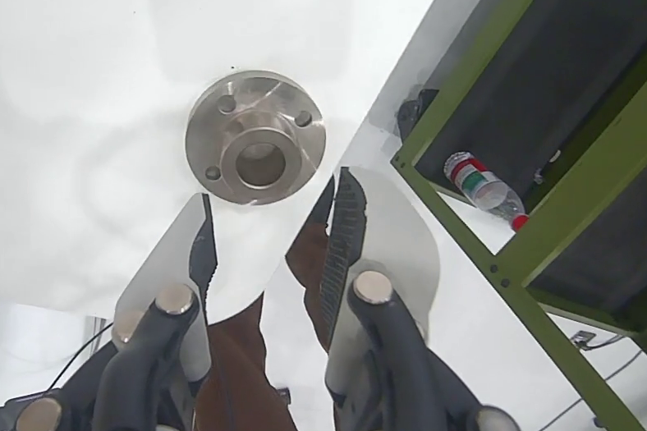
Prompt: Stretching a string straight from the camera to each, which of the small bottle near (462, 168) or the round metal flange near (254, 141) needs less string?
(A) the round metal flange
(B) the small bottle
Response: A

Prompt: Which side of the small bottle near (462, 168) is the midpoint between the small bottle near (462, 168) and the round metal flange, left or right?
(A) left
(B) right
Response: A

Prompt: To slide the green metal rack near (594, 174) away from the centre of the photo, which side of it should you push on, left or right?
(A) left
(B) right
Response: A

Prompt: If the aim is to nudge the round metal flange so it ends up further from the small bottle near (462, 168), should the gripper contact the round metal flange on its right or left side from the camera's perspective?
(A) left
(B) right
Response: B

